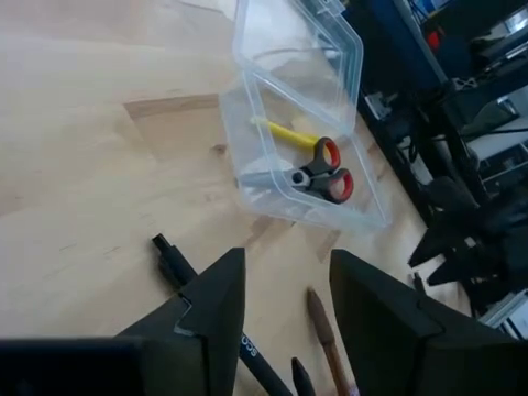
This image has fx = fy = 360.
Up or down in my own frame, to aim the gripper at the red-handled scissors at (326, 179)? down
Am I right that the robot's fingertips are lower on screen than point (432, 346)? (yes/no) no
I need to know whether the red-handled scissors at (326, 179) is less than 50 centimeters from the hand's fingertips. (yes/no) yes
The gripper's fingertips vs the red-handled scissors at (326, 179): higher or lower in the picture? lower
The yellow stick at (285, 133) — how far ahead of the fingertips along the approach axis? about 10.6 inches
